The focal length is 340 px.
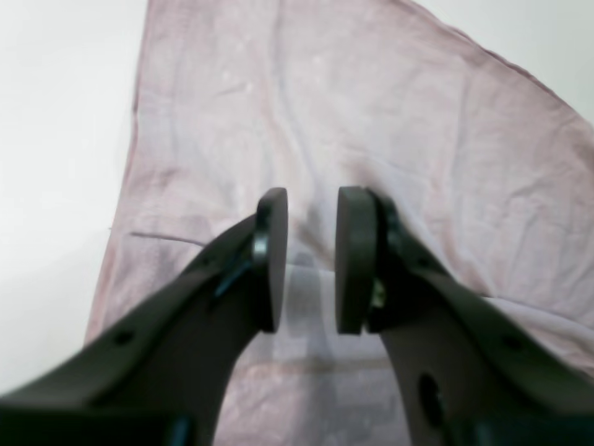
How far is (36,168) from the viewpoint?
0.524 feet

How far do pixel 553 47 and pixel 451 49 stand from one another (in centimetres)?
11.9

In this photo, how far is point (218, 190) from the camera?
0.185m

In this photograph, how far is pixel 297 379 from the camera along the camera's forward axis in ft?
0.667

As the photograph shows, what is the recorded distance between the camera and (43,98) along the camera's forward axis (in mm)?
160

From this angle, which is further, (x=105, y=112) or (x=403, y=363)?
(x=105, y=112)

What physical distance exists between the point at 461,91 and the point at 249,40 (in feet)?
0.509

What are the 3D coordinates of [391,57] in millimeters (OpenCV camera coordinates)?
(62, -109, 217)

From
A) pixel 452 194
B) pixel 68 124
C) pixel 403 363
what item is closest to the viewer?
pixel 403 363

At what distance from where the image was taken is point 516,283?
26.5cm

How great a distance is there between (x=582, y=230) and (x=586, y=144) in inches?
3.14

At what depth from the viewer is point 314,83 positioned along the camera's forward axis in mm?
201

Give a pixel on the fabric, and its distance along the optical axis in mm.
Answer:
[418,124], 226 mm

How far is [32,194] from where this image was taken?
159 millimetres

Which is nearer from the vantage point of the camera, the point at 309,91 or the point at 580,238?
the point at 309,91

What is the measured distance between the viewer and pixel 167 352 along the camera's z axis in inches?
2.58

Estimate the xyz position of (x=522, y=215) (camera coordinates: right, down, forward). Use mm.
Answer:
(188, -6, 263)

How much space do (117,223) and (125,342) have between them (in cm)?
12.0
